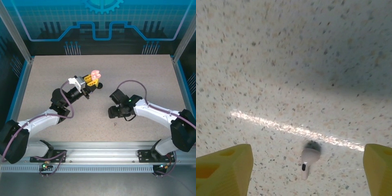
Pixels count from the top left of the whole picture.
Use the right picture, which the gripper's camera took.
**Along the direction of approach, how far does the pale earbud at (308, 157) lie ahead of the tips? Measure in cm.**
4.5

